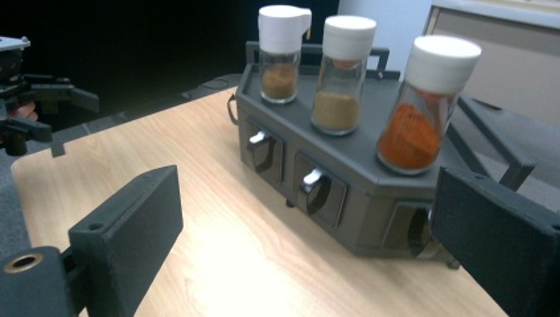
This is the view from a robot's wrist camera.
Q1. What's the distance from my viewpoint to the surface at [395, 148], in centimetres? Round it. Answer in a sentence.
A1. Looking through the camera, the surface at [395, 148] is about 30 cm away.

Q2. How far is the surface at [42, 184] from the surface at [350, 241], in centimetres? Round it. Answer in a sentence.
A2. The actual distance between the surface at [42, 184] and the surface at [350, 241] is close to 48 cm.

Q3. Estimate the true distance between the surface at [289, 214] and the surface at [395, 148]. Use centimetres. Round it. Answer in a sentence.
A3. The distance of the surface at [289, 214] from the surface at [395, 148] is about 18 cm.

